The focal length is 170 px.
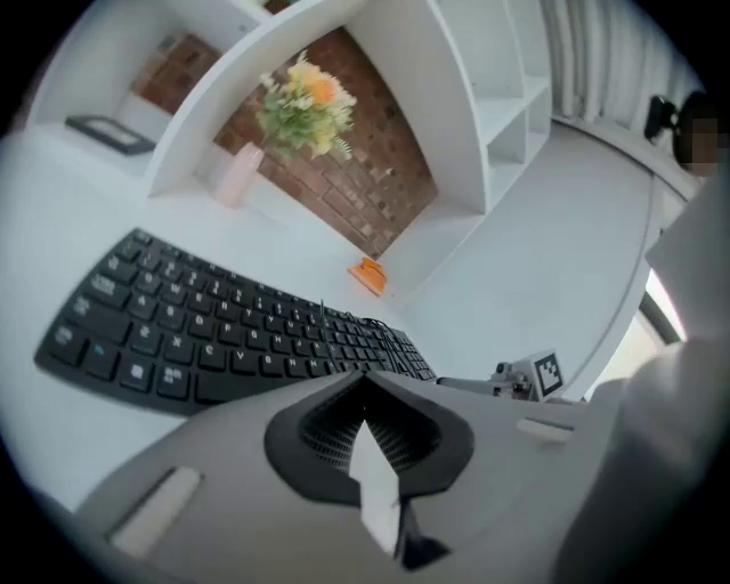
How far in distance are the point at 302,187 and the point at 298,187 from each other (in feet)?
0.05

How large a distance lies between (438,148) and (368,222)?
1.310 feet

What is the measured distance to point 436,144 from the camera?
0.44 metres

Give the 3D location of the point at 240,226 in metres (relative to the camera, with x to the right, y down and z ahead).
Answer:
(-0.241, -0.121, 0.271)

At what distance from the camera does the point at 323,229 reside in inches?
20.95

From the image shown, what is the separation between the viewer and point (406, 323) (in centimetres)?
64.7

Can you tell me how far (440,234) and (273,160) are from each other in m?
0.64

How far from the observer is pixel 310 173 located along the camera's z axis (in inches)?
18.67

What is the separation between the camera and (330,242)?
0.58 meters

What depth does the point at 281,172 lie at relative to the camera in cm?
42.5

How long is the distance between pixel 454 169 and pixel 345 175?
380mm

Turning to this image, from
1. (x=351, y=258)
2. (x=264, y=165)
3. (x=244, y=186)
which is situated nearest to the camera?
(x=244, y=186)

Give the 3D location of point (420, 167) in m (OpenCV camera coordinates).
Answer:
(0.234, -0.548, 0.653)

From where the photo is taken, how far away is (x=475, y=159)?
373 millimetres

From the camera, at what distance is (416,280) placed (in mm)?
650

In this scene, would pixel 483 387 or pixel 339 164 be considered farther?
pixel 339 164
